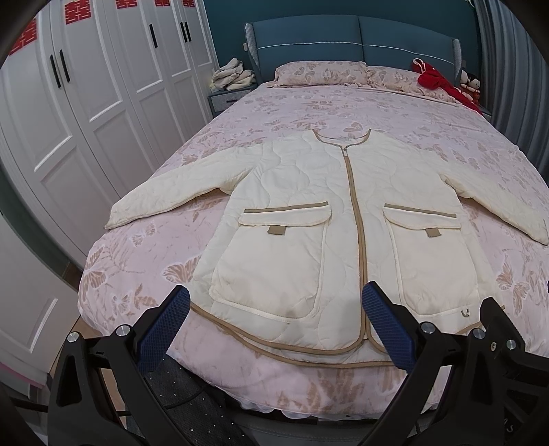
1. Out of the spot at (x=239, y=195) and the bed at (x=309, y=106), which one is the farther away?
the bed at (x=309, y=106)
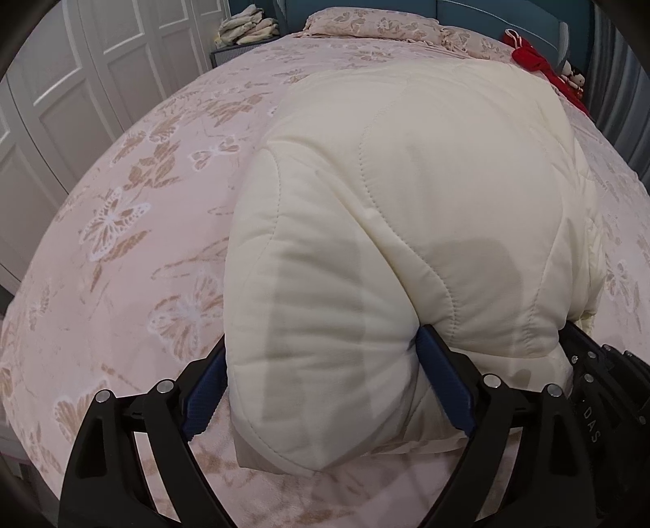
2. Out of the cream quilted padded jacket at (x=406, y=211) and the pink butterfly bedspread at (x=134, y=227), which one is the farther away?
the pink butterfly bedspread
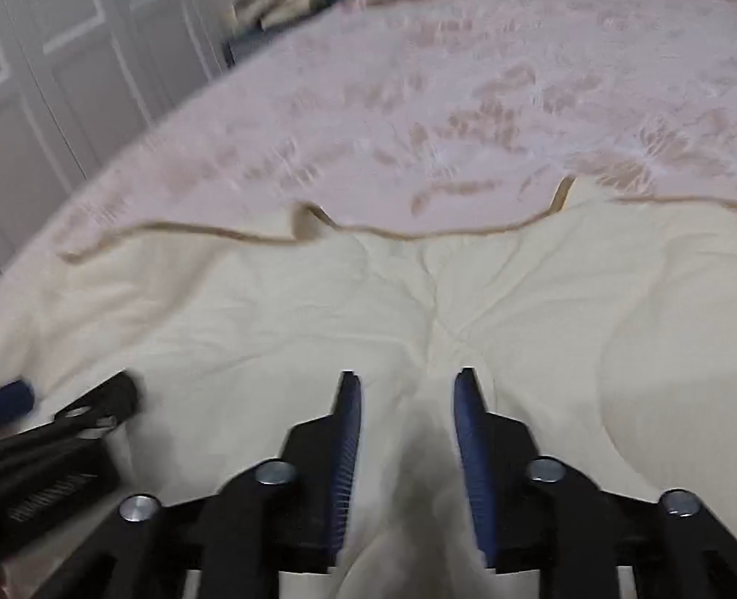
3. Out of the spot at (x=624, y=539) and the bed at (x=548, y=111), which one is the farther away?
the bed at (x=548, y=111)
